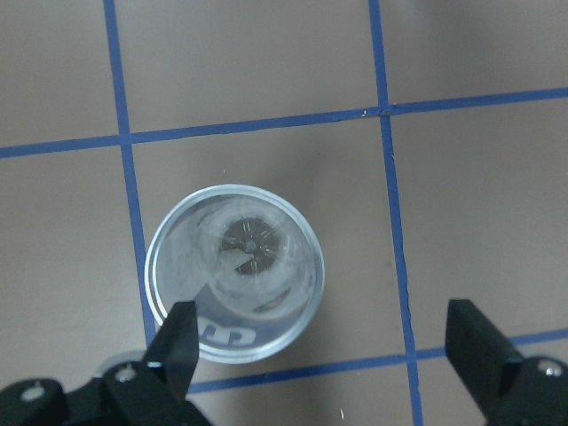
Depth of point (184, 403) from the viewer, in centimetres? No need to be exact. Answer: The depth is 9 cm.
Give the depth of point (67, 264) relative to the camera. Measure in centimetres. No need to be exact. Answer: 40 cm or so.
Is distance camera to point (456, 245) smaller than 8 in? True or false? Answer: False.
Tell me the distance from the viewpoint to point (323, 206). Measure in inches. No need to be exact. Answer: It's 17 in away.
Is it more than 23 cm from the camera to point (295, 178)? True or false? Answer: True.
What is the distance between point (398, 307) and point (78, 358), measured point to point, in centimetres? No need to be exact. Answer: Around 32 cm, point to point.
